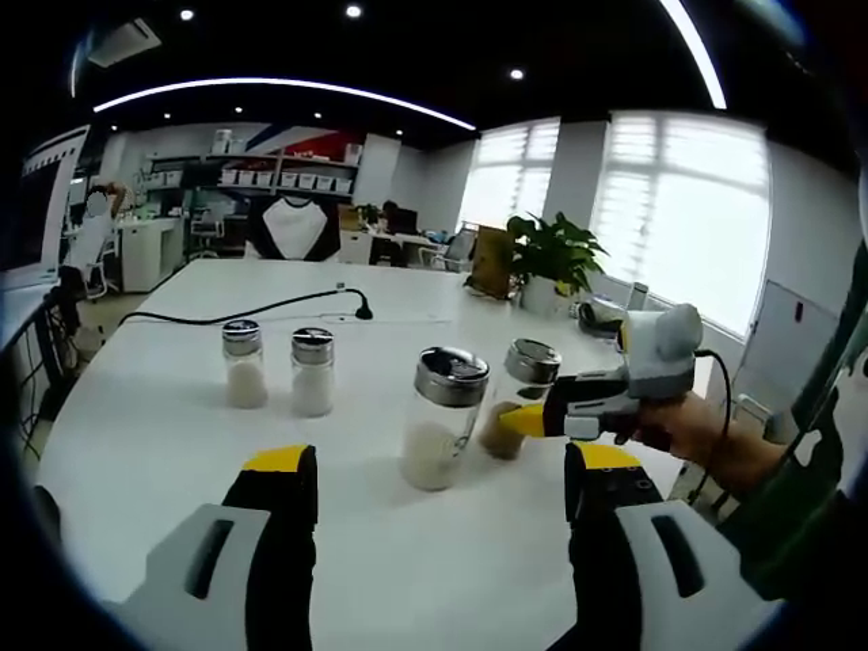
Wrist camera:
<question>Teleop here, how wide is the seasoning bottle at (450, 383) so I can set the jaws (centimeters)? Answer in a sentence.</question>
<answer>The seasoning bottle at (450, 383) measures 4.9cm across.</answer>
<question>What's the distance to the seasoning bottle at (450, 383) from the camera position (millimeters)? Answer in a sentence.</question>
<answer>Measured from the camera, the seasoning bottle at (450, 383) is 185mm away.</answer>
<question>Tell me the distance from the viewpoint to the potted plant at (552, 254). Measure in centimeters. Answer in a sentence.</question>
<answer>The camera is separated from the potted plant at (552, 254) by 88.0cm.</answer>
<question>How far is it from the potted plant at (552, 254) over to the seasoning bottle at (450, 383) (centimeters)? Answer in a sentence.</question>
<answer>In the real scene, the potted plant at (552, 254) and the seasoning bottle at (450, 383) are separated by 82.6cm, point to point.</answer>
